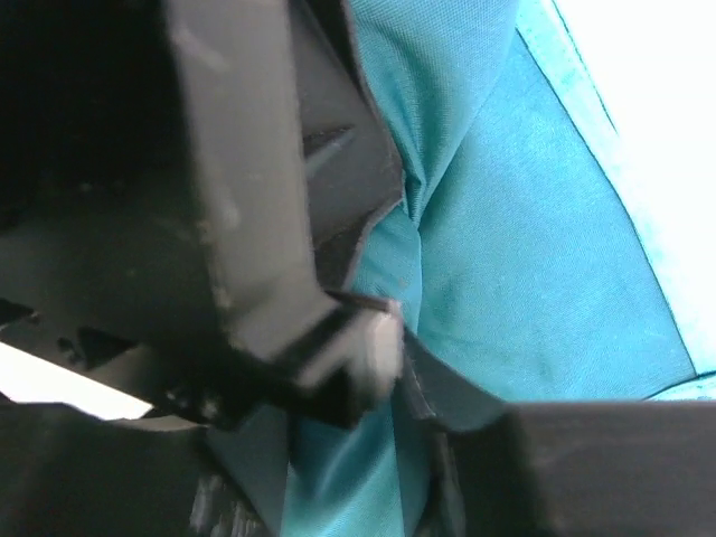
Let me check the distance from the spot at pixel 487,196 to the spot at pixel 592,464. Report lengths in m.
0.120 m.

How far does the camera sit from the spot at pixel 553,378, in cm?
16.3 cm.

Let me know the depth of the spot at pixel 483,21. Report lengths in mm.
121 mm.

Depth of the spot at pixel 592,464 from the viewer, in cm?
3.1 cm.

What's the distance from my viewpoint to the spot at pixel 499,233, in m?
0.146 m.

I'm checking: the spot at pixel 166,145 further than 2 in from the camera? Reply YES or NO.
NO.

